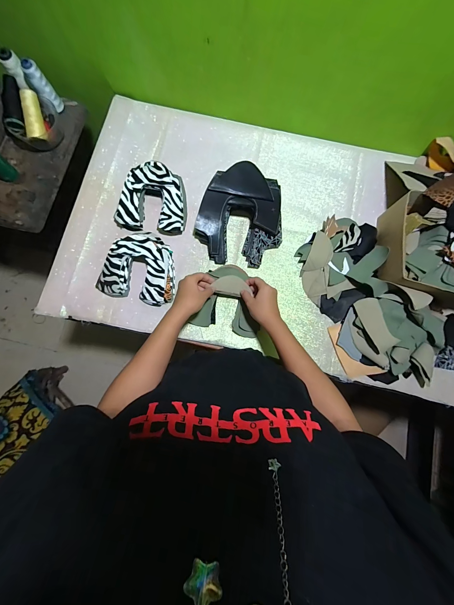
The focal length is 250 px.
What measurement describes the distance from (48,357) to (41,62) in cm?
123.5

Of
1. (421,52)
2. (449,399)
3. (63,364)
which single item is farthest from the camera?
(63,364)

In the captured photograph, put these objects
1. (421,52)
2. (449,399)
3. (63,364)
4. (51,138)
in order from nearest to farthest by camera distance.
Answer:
(421,52) < (449,399) < (51,138) < (63,364)

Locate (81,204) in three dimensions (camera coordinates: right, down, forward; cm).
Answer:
(-36.0, -24.1, 62.9)

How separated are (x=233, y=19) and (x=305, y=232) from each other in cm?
42.9

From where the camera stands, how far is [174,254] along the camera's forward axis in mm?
632

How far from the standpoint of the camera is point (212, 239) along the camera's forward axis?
594 mm

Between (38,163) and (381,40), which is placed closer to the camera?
(381,40)

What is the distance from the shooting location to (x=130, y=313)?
1.960ft

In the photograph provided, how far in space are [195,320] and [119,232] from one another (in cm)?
29.6

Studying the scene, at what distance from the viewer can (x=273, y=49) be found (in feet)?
1.669

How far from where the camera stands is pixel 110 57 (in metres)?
0.617

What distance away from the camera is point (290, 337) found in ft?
1.562

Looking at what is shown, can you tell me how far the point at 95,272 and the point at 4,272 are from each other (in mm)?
1173

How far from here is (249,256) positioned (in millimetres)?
609

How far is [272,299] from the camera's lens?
0.530 meters

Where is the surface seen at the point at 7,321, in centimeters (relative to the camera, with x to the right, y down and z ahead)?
(-114.4, 9.9, 132.9)

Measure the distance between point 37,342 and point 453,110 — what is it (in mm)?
1784

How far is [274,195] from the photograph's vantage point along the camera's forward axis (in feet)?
1.812

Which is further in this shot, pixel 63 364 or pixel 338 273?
pixel 63 364

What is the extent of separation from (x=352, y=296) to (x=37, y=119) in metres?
0.870

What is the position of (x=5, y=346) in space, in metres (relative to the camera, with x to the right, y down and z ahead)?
(-1.129, 0.226, 1.298)

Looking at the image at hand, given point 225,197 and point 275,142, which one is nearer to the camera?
point 225,197
